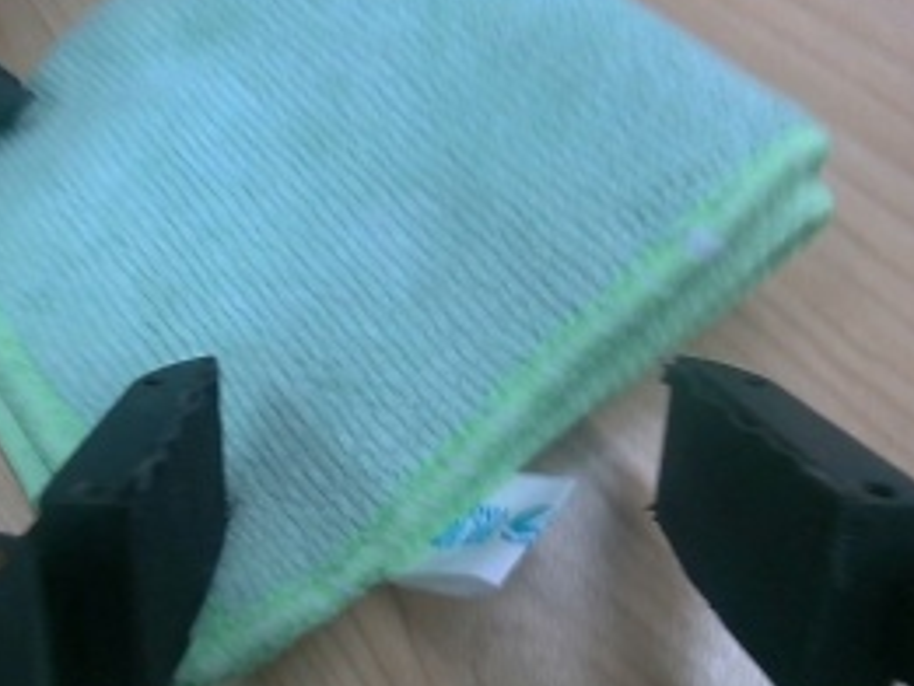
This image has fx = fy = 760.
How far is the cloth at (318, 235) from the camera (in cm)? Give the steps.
Real size ≈ 12.9 cm
Endpoints: (3, 453), (647, 10)
Size in pixels = √((647 - 3)² + (453 - 10)²) = 782 px
Distance = focal length · real size / size in pixels = 760 · 12.9 / 782 = 12.5 cm
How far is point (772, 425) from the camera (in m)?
0.074
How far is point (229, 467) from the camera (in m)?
0.104
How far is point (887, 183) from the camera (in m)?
0.134
